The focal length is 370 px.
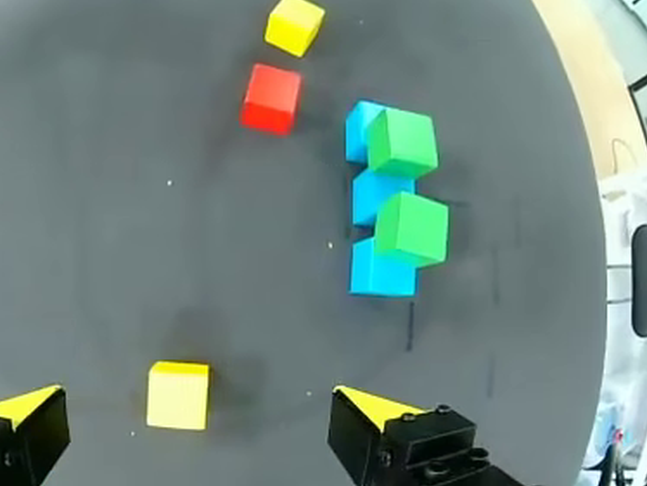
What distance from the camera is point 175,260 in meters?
0.196

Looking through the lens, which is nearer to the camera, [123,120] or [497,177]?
[123,120]

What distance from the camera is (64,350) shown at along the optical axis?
0.167m

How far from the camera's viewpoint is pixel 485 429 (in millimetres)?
243

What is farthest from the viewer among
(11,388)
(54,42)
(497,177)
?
(497,177)

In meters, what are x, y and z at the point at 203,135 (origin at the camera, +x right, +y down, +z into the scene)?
(-0.072, -0.068, 0.213)

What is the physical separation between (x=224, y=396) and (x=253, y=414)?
0.82 inches

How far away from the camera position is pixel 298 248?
21.8 cm

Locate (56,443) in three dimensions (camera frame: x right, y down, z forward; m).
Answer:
(-0.071, 0.058, 0.071)

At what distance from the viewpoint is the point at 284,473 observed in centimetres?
19.5

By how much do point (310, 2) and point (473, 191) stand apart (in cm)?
19.6

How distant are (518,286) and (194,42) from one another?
1.003ft

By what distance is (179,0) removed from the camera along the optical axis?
0.744 ft

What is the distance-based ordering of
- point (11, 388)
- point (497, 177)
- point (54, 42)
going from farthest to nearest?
point (497, 177) → point (54, 42) → point (11, 388)

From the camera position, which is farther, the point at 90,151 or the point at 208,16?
the point at 208,16

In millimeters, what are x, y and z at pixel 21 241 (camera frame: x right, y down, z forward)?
(-181, -4, 168)

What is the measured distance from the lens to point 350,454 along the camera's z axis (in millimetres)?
86

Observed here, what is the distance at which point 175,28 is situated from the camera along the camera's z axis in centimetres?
22.1

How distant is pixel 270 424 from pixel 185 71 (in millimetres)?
235

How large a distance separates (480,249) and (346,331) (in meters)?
0.123

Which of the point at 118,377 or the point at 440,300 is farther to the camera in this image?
the point at 440,300

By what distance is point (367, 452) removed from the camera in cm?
7.7

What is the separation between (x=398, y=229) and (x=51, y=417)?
161 mm
